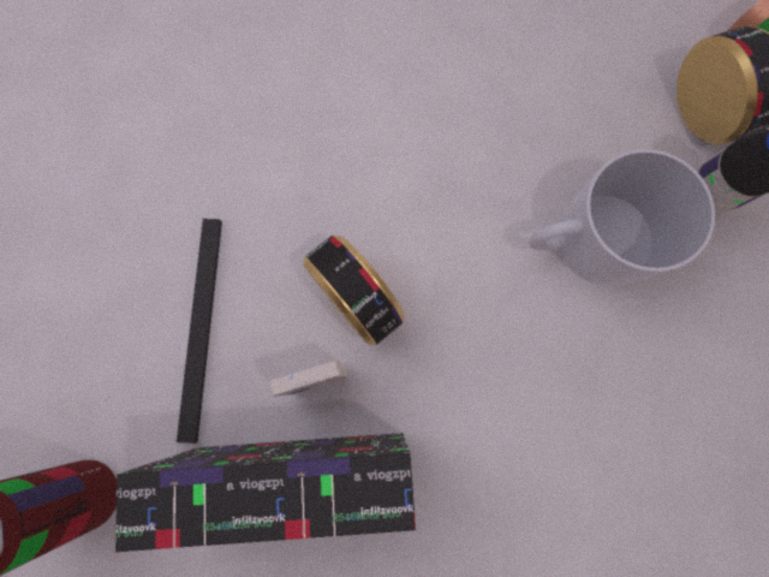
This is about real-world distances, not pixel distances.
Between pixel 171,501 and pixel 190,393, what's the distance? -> approx. 13.7 cm
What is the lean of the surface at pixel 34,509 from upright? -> approx. 0°
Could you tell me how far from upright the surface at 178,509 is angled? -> approx. 90°
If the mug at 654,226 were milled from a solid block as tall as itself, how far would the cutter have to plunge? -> approx. 7.6 cm
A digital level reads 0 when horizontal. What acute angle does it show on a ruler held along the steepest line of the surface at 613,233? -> approx. 0°
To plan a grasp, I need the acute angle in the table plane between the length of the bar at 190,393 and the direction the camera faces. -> approx. 4°
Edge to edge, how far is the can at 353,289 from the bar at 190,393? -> approx. 8.5 cm
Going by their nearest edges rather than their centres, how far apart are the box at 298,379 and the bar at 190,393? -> approx. 6.9 cm
